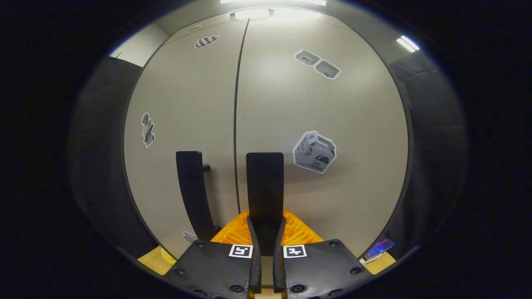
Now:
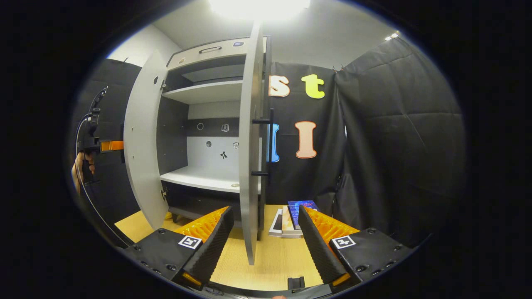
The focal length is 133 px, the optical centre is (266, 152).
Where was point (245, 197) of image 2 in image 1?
moved
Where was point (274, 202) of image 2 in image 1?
hidden
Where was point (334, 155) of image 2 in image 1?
hidden
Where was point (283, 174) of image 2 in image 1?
hidden
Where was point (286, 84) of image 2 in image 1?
hidden
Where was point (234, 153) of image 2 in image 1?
hidden
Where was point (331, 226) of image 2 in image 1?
on the gripper
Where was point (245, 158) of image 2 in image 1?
moved
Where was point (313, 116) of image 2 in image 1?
hidden
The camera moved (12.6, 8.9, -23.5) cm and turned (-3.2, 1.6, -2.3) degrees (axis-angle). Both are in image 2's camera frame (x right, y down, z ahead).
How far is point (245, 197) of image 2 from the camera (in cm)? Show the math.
Same point in image 1: it moved, so can't triangulate
Depth by eye ~ 19.8 cm
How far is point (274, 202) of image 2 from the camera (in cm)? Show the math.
Same point in image 1: hidden, so can't triangulate
Depth by eye ~ 100.8 cm
